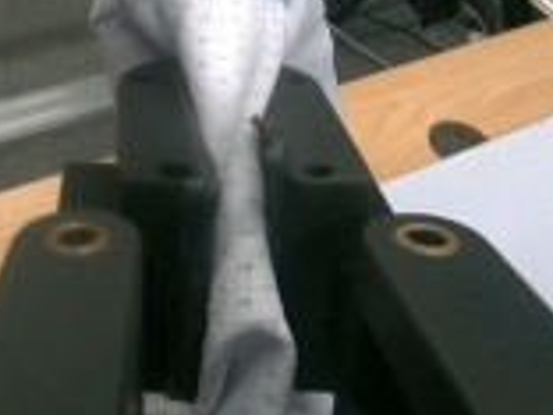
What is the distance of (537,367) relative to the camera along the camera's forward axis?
65mm

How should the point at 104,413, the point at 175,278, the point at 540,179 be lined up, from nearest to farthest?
the point at 104,413 < the point at 175,278 < the point at 540,179

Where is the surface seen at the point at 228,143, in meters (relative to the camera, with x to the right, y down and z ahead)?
(-0.007, -0.008, 0.100)

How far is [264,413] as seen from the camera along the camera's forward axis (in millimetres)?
92

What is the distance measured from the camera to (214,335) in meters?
0.090

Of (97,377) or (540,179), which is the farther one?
(540,179)

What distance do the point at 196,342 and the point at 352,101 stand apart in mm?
513

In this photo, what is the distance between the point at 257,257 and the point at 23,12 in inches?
61.49

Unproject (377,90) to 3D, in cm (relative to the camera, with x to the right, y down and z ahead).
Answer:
(7.4, -9.0, 60.6)

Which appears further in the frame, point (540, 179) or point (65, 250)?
point (540, 179)

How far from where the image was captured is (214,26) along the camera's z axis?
10.8cm

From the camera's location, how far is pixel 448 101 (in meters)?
0.617

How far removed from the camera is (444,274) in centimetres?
7.6

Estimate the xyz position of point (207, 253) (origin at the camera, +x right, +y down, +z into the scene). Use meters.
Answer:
(-0.008, 0.005, 0.089)

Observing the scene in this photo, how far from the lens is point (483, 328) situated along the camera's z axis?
69 millimetres

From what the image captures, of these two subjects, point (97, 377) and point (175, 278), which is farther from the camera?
point (175, 278)

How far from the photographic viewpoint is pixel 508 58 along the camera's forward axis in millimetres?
672

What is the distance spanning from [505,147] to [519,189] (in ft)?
0.129

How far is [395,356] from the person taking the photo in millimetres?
74

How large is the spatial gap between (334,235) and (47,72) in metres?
1.423

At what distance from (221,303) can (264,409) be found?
13 mm

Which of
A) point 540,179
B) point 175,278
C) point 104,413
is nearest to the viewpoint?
point 104,413

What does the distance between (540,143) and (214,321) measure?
20.68 inches
